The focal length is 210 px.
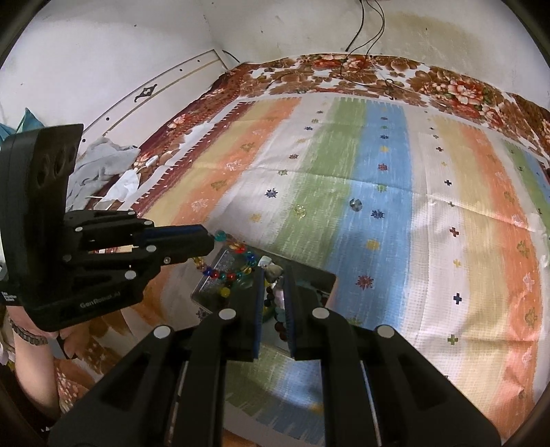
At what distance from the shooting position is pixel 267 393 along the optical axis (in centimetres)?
18.9

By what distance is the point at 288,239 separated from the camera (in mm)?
318

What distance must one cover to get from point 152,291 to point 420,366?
0.37m

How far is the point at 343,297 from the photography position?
0.792 ft

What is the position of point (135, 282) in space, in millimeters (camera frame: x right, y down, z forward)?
(-75, 32, 92)

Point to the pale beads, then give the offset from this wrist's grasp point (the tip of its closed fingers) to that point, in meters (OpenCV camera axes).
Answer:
(272,271), offset (-0.002, -0.009, -0.011)

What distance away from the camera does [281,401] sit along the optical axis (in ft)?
0.59

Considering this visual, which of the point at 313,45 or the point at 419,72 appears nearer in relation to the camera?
the point at 419,72

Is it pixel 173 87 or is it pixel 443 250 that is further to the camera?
pixel 173 87

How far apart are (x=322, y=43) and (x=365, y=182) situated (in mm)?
958

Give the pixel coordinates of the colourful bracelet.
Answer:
[234, 275]

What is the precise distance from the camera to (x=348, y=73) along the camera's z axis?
2.319ft

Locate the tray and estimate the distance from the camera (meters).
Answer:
(318, 275), 0.201 meters

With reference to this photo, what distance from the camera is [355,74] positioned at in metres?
0.69

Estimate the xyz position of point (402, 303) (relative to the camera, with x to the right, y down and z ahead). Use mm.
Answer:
(156, 99, 212)

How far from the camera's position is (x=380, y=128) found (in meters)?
0.44

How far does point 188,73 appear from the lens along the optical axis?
88.0cm

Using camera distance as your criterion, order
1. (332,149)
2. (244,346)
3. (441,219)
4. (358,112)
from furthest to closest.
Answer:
(358,112) > (332,149) > (441,219) > (244,346)

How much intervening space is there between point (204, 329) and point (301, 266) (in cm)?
15.4

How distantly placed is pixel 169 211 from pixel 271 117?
40.3cm
